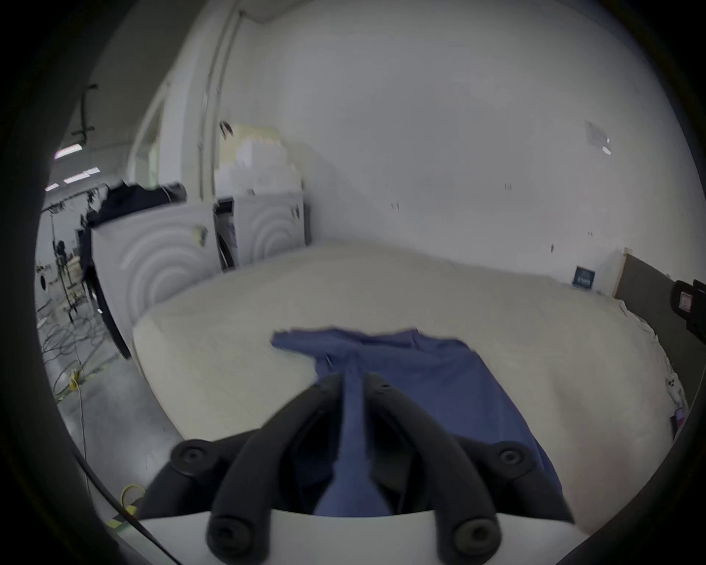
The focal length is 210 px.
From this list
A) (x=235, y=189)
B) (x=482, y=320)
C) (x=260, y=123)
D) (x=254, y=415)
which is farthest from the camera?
(x=260, y=123)

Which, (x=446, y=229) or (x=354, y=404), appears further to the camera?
(x=446, y=229)

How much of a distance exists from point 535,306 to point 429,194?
0.801 metres

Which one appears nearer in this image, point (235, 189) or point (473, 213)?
point (235, 189)

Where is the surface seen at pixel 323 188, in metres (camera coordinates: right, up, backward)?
(-0.210, 0.657, -1.343)

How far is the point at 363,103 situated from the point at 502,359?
4.823ft

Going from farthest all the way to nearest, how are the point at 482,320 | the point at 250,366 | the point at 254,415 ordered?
the point at 482,320 > the point at 250,366 > the point at 254,415

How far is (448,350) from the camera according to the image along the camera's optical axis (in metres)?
0.396

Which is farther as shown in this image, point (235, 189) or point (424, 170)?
point (424, 170)

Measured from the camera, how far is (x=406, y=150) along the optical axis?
1.018m

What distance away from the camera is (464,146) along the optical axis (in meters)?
0.868

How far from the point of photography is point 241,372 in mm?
339

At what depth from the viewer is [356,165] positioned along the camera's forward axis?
1184 mm

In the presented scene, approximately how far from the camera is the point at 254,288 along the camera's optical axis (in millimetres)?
654

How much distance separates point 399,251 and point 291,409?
111.5 centimetres

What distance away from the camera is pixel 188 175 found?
115.2 centimetres

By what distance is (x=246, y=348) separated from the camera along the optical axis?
0.401m

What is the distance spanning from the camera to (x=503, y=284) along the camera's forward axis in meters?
0.740

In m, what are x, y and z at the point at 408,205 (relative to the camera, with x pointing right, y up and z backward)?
(0.320, 0.455, -1.141)

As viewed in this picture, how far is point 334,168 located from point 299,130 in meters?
0.460

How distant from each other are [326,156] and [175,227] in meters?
1.046

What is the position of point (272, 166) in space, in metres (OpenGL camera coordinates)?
(-0.478, 0.687, -1.049)

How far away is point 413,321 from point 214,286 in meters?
0.684
